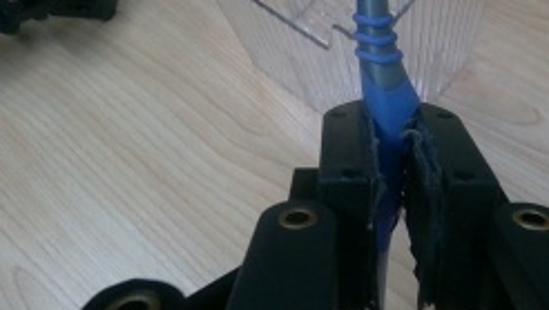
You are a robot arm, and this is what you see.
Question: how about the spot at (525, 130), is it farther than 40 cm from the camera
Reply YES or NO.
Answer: NO

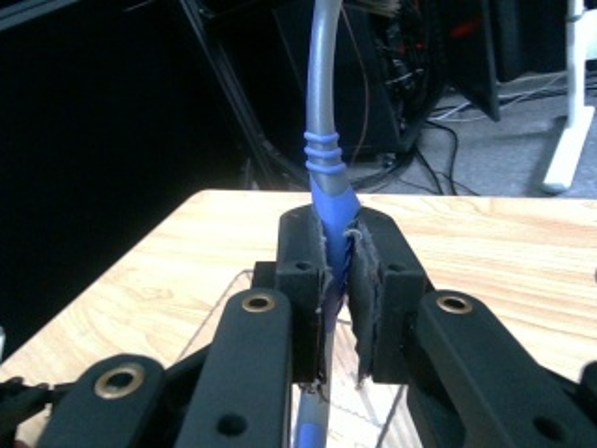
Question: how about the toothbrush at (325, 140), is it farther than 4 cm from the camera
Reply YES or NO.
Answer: YES

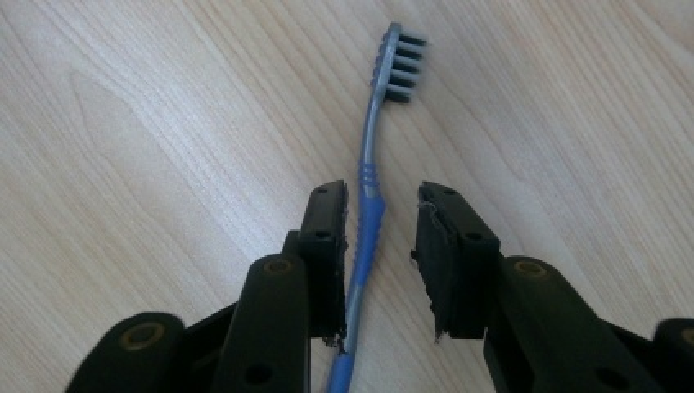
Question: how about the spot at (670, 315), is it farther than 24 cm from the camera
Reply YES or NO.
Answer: NO

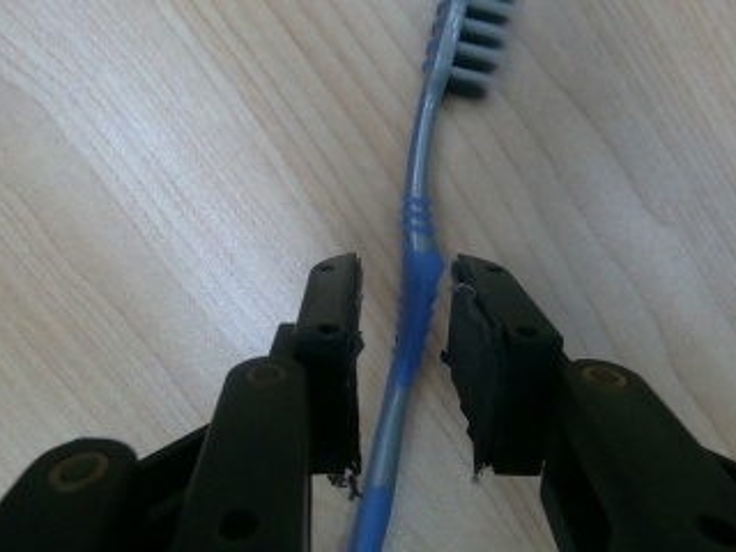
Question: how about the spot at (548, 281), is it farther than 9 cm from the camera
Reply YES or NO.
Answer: YES

